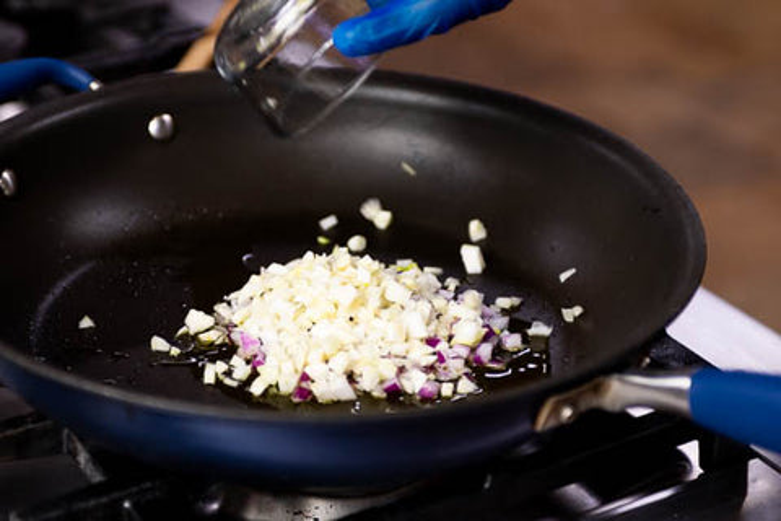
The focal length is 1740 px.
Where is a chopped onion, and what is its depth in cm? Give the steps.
Pixel: (352, 331)
Edges: (186, 328), (518, 334)
Size in pixels = sqrt((518 - 186)^2 + (334 - 328)^2) = 332 px
Real size: about 13.0 cm
Distance from the camera = focal length * real size / size in pixels = 1740 * 13.0 / 332 = 68.1 cm
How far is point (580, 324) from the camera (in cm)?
70.4
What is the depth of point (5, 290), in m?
0.700
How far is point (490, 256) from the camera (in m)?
0.753
